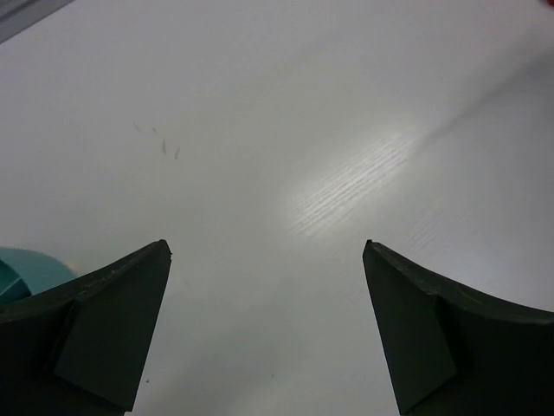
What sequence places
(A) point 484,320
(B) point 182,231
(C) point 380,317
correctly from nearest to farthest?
(A) point 484,320
(C) point 380,317
(B) point 182,231

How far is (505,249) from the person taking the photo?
37.7cm

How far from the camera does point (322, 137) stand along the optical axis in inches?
15.27

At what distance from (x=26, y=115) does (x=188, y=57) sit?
0.638 ft

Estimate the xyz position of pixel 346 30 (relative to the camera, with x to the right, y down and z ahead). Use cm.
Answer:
(8.0, -21.5, 40.7)

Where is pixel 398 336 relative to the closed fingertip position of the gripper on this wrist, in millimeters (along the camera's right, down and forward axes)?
(45, 23, -41)

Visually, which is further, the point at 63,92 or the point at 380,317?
the point at 63,92

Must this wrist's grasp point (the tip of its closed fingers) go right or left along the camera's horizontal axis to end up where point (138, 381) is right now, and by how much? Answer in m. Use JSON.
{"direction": "left", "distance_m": 0.043}

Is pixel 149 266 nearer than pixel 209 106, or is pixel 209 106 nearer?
pixel 149 266

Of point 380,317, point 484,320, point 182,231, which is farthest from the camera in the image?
point 182,231

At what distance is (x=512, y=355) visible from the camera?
0.184 ft

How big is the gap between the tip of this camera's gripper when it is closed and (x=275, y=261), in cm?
22.1

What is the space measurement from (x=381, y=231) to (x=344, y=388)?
17.0cm

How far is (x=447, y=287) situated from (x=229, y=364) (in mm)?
311

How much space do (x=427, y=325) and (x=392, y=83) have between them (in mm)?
372

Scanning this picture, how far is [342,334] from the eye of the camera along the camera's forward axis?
0.36 meters

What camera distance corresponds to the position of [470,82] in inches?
15.87

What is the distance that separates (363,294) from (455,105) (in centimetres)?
24.7

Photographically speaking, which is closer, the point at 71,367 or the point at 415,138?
the point at 71,367

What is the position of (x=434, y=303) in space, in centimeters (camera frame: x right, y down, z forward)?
(3.8, 2.3, 8.3)

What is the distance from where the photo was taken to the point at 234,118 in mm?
388

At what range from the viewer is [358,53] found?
1.325 feet

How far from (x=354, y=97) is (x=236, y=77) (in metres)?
0.14

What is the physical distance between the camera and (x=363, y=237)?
374mm

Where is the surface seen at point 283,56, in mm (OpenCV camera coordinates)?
(4, -179, 400)

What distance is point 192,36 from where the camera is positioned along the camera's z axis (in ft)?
1.31

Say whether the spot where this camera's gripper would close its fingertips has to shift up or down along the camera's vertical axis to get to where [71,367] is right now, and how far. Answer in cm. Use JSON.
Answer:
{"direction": "down", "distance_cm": 1.9}
